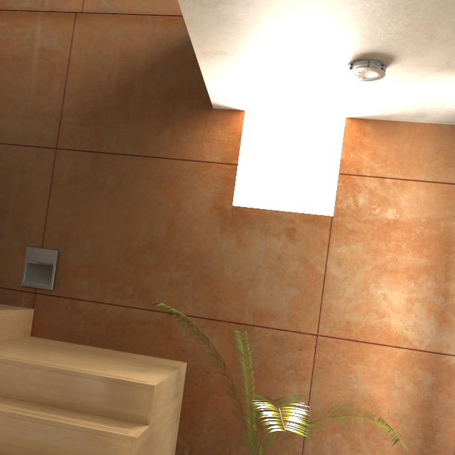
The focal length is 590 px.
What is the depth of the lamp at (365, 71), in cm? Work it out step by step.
Edge pixels: (349, 69), (385, 69)
Real size: about 17.1 cm
Size in pixels = 385 - 349 = 36 px
Depth = focal length * real size / size in pixels = 590 * 17.1 / 36 = 280.2 cm
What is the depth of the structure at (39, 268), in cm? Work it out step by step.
Edge pixels: (42, 248), (37, 287)
Real size: about 26.4 cm
Size in pixels = sqrt((42 - 37)^2 + (287 - 248)^2) = 39 px
Depth = focal length * real size / size in pixels = 590 * 26.4 / 39 = 399.4 cm
